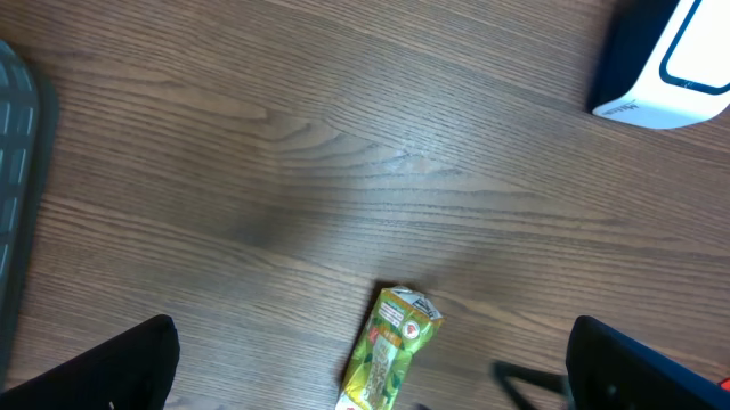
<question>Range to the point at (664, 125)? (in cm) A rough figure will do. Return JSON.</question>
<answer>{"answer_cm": 35}</answer>
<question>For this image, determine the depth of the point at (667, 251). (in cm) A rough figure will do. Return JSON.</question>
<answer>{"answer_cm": 40}</answer>
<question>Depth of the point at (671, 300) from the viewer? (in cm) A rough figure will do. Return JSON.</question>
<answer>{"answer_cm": 41}</answer>
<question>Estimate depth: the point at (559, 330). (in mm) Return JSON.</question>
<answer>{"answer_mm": 398}</answer>
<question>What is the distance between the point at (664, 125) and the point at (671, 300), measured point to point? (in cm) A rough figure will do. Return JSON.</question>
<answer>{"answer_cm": 20}</answer>
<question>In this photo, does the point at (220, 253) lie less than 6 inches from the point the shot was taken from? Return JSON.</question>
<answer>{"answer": false}</answer>
